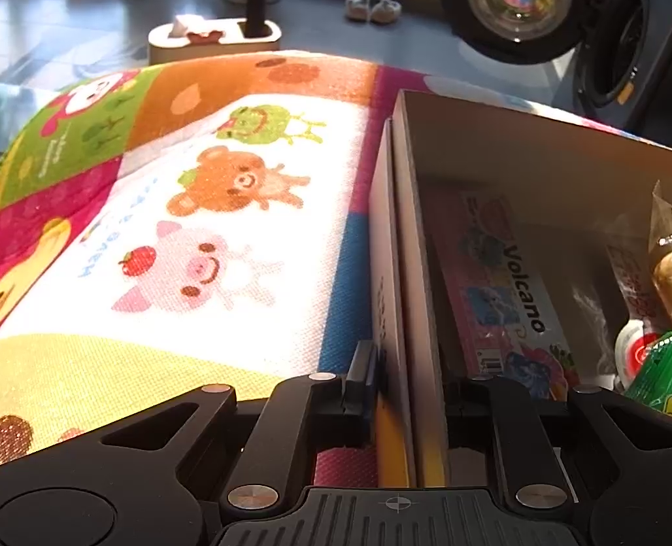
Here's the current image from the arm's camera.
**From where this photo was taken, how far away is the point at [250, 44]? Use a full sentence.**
The point at [250, 44] is at a depth of 0.782 meters.

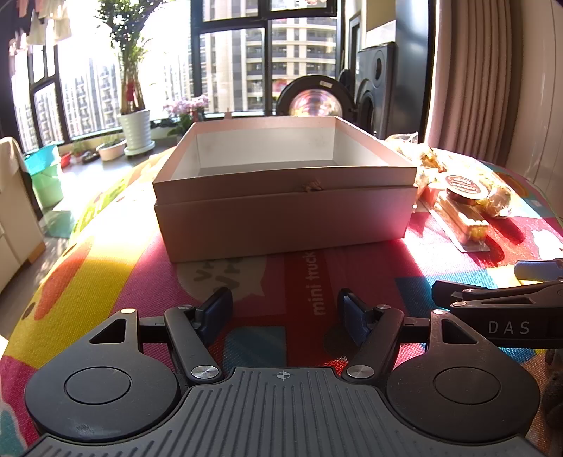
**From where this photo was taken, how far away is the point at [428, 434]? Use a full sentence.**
The point at [428, 434] is at a depth of 0.036 meters.

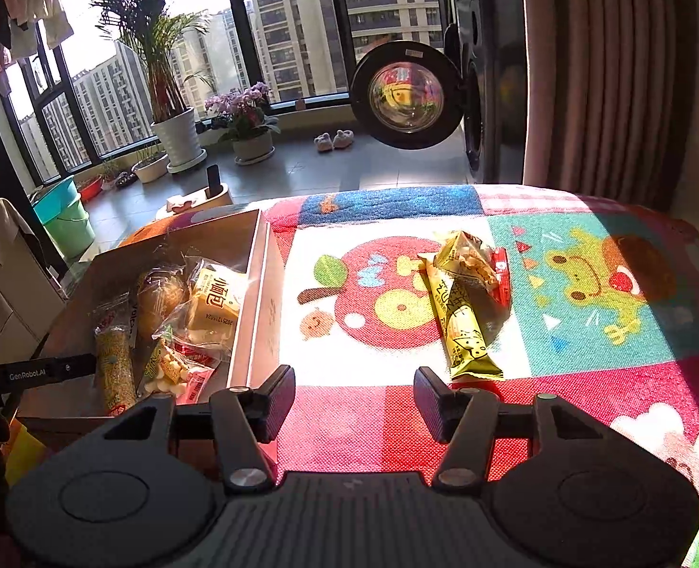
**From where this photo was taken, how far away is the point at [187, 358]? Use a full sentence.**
The point at [187, 358] is at a depth of 0.224 meters.

